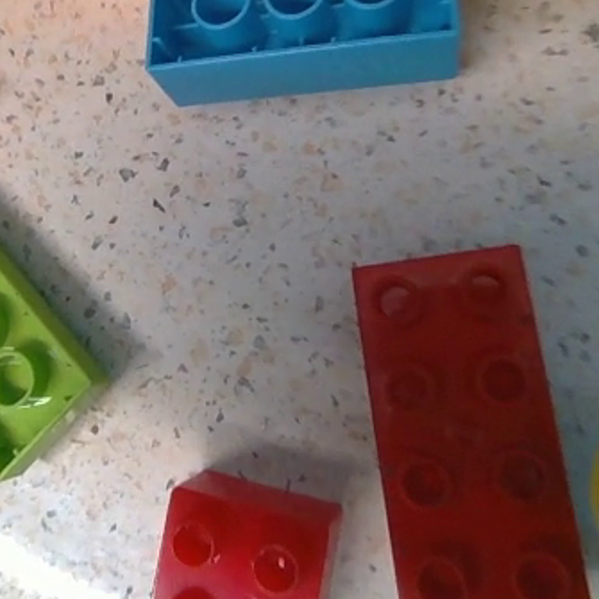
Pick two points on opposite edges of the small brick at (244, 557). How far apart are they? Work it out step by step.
Real size ≈ 3.2 cm
Edges: (161, 541), (330, 574)
Size in the image = √((330 - 161)² + (574 - 541)²) = 172 px
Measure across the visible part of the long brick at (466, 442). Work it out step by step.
Real size ≈ 3.1 cm
Edges: (377, 456), (557, 429)
Size in the image = √((557 - 377)² + (456 - 429)²) = 182 px
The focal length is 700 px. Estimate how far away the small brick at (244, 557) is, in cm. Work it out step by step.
Depth = focal length · real size / size in the image = 700 · 3.2 / 172 = 13.0 cm
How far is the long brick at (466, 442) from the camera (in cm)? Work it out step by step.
Depth = focal length · real size / size in the image = 700 · 3.1 / 182 = 11.9 cm
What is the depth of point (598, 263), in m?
0.141
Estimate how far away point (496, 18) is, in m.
0.156
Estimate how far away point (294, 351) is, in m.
0.155
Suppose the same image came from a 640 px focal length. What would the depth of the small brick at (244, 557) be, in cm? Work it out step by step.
Depth = focal length · real size / size in the image = 640 · 3.2 / 172 = 11.9 cm
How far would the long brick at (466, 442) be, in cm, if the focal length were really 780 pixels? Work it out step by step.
Depth = focal length · real size / size in the image = 780 · 3.1 / 182 = 13.3 cm
